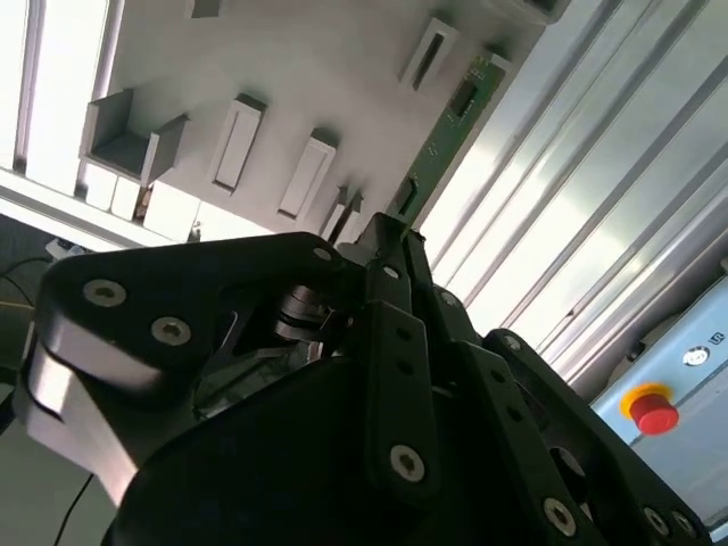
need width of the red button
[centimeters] 2.9
